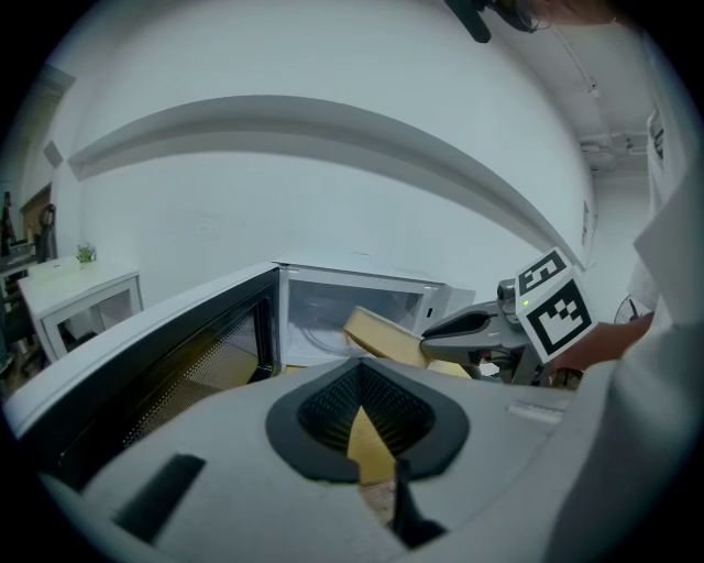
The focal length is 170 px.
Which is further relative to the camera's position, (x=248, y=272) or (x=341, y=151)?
(x=341, y=151)

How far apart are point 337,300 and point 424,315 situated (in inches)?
12.81

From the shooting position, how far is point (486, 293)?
2.889ft

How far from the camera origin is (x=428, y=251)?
0.743 m

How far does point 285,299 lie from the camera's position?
0.296m

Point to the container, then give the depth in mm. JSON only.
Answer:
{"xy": [384, 333], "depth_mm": 241}

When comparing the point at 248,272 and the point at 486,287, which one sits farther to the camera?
the point at 486,287

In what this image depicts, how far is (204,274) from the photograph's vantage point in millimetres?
592

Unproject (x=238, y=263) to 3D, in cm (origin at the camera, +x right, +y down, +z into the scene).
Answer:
(-48.8, -7.1, 61.1)

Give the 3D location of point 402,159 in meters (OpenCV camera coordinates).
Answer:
(0.207, -0.527, 0.618)

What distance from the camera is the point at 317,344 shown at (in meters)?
0.386

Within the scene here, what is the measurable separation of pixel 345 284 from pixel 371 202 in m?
0.478

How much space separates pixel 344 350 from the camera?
15.27 inches

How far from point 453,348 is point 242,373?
0.960 feet

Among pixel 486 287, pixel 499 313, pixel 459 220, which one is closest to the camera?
pixel 499 313

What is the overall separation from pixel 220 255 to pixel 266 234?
23.2 cm

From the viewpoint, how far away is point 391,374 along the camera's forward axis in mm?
84

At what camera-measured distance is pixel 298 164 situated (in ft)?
1.848
